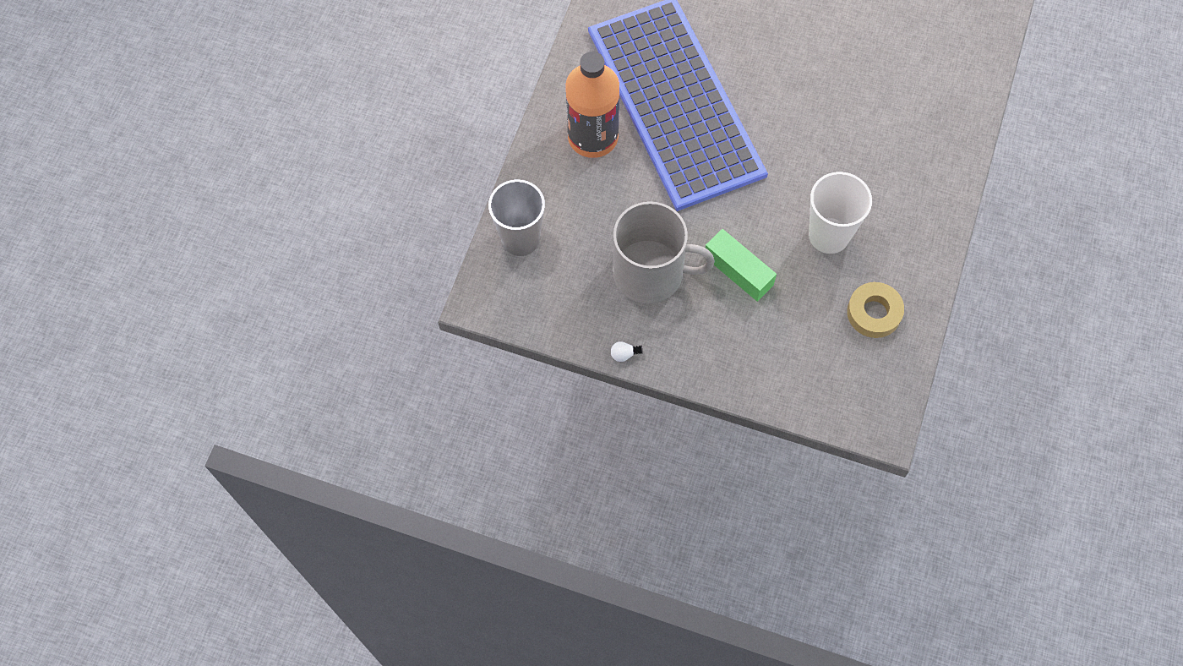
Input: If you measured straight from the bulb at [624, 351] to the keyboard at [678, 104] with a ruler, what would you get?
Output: 36 cm
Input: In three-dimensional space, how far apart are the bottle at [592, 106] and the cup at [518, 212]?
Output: 17 cm
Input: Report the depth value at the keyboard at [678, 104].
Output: 188 cm
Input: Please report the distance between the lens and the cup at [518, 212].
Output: 181 cm
